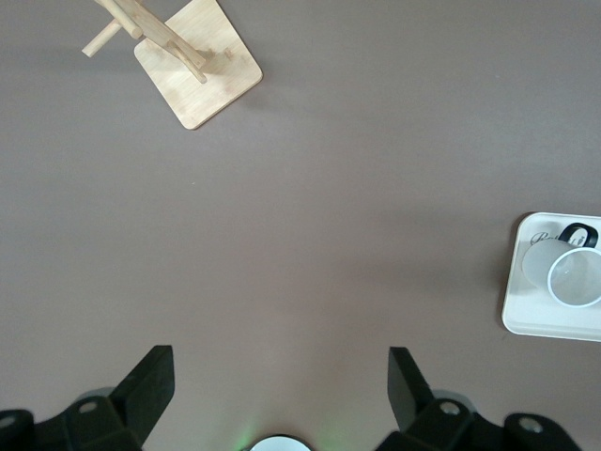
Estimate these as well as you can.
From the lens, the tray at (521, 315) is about 25.4 in away.
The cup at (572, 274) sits 24.6 in from the camera.
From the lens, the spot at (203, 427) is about 28.8 in away.
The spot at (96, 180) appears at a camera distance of 25.6 in.
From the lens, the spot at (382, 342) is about 26.6 in away.
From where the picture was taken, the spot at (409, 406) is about 4.6 in away.
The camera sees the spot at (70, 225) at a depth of 26.3 in.
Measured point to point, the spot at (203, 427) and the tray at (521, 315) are 25.5 in apart.
